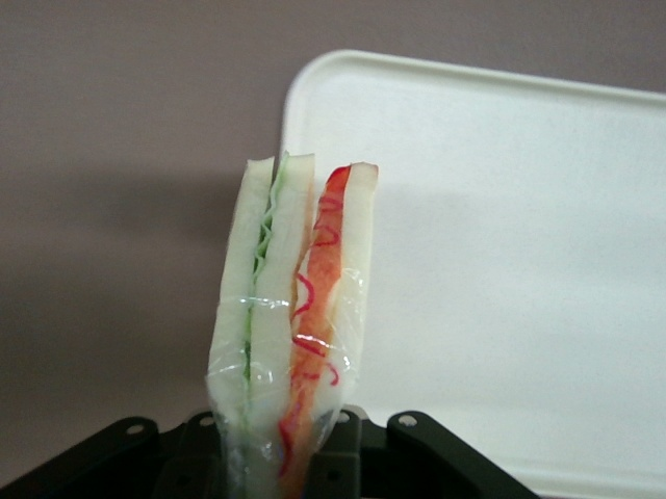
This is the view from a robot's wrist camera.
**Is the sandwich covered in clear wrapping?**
Yes, it is.

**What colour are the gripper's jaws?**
Black

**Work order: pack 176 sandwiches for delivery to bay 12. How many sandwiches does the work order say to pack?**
176 sandwiches

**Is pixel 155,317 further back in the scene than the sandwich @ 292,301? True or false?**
true

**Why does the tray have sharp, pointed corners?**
The tray corner that can be seen is rounded, not sharp and pointed.

